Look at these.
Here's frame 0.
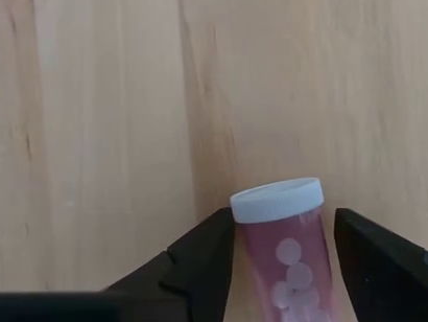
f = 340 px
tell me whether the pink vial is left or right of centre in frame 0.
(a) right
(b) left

a

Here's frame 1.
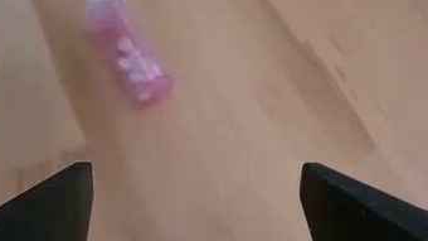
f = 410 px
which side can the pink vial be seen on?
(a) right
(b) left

b

